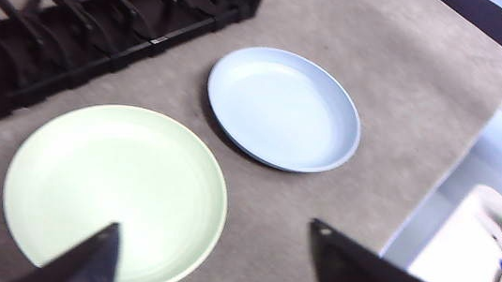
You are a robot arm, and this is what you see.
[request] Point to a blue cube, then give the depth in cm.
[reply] blue cube not found
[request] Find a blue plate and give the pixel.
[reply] 283,108
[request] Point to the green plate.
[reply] 114,194
